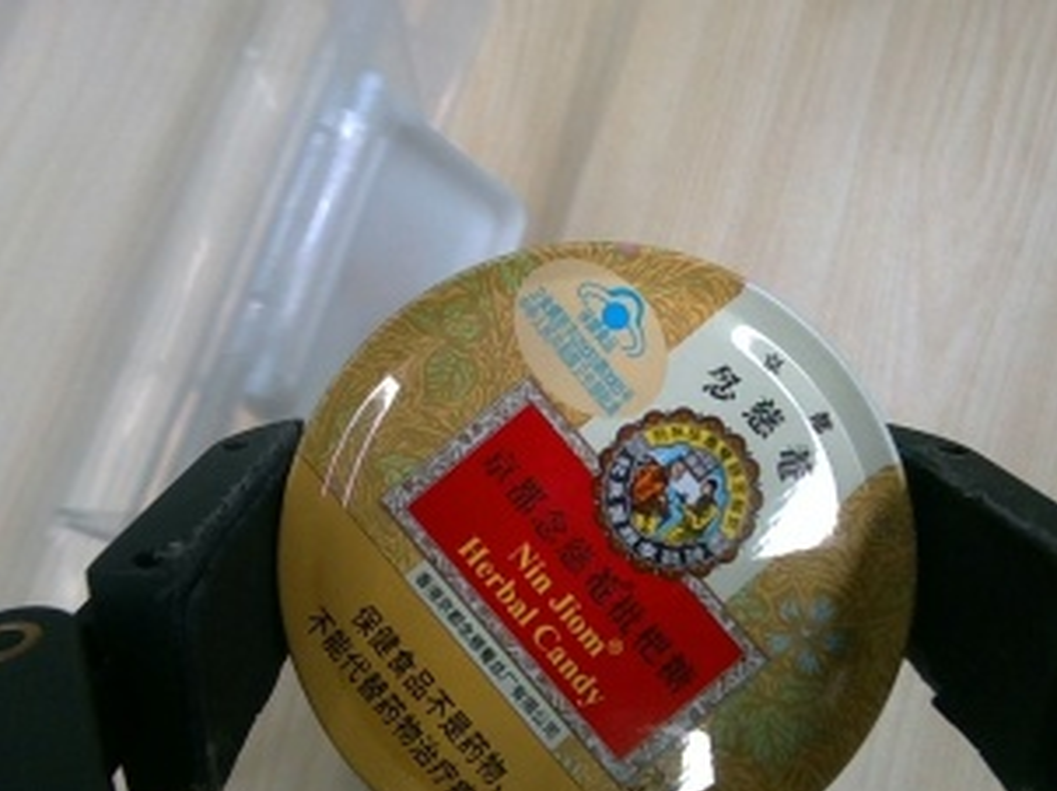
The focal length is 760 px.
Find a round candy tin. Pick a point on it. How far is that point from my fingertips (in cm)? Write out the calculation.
Where the fingertips would meet: at (583, 463), depth: about 11.2 cm
Round candy tin: at (600, 561), depth: about 7.5 cm
Ahead = object depth - fingertip depth = 7.5 - 11.2 = -3.7 cm
Right of the fingertips: about -0.2 cm
Down from the fingertips: about 0.7 cm
Distance = sqrt(ahead^2 + right^2 + down^2) = sqrt((-3.7)^2 + (-0.2)^2 + 0.7^2) = 3.8 cm
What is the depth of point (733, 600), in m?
0.074
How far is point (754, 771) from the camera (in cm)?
7.4
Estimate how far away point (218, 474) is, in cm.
8.1
